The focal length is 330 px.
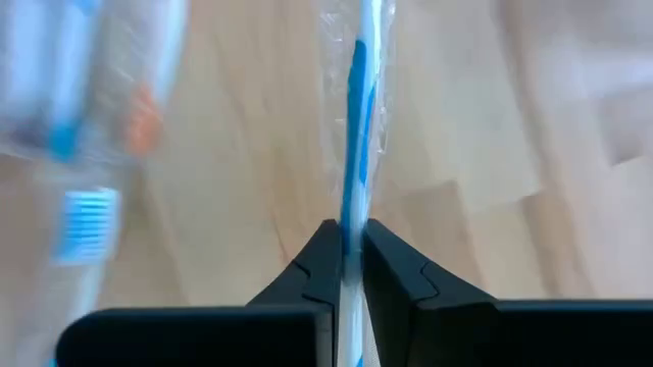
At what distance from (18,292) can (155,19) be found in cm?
12.6

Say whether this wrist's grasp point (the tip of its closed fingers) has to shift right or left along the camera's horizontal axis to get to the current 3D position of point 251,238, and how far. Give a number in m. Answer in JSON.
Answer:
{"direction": "left", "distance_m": 0.043}

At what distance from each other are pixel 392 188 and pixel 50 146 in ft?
0.481

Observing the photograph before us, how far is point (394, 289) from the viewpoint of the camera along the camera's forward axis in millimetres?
71

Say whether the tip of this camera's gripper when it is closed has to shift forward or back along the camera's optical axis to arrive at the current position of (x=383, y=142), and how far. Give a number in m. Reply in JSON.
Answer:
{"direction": "forward", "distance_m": 0.045}

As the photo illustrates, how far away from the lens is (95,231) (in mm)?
138

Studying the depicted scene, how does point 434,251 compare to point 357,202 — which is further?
point 434,251

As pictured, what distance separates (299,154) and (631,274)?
186 mm

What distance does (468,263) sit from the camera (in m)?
0.162

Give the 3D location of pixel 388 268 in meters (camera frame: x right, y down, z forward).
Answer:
(0.014, 0.020, 0.074)

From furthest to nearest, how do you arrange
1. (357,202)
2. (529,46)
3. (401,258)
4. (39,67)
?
(529,46) > (39,67) > (357,202) > (401,258)

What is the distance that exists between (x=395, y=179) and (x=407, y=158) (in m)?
0.012

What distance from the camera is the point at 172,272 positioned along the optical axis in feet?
0.459

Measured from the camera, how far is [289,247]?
15.0 cm

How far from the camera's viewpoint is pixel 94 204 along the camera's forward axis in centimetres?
13.7

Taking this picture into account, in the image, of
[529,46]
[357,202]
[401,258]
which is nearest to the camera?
[401,258]

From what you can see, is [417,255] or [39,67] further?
[39,67]

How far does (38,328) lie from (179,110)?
108mm

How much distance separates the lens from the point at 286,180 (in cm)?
14.8

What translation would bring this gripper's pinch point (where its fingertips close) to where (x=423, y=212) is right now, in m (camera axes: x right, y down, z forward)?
(0.037, -0.003, 0.049)

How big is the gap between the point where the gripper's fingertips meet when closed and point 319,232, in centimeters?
2.0

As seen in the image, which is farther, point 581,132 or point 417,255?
point 581,132

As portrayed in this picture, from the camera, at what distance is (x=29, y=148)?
5.25 inches

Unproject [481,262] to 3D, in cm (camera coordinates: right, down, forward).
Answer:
(7.7, 4.0, 16.3)

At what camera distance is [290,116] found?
0.483 ft

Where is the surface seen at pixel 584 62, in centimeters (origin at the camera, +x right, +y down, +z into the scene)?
(13.2, -6.0, 16.7)

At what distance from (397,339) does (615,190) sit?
0.172 m
